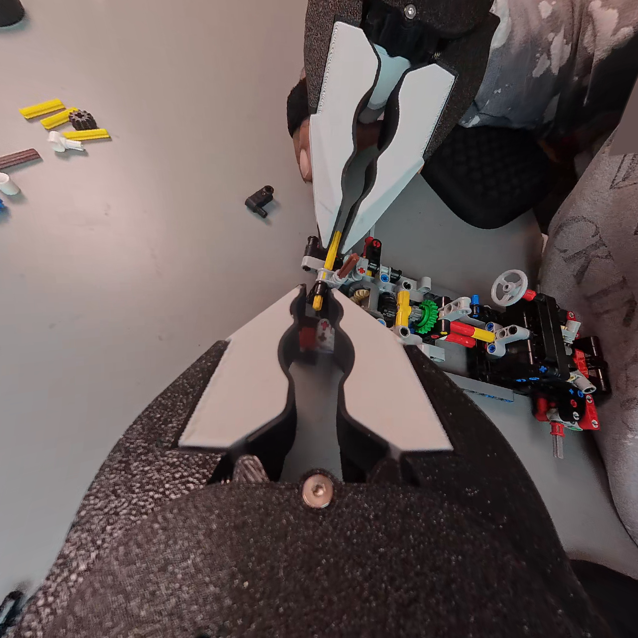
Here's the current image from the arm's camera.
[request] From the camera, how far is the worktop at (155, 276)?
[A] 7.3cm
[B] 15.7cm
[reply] [B] 15.7cm
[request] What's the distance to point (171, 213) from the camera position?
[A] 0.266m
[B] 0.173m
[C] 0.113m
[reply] [B] 0.173m
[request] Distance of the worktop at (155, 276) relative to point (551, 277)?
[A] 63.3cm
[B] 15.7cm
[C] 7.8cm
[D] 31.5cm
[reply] [D] 31.5cm
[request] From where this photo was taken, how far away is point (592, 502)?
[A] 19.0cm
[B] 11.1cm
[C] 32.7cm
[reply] [A] 19.0cm
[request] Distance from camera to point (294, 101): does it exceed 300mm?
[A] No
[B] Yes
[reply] [A] No
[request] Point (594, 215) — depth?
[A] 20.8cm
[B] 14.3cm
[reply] [A] 20.8cm
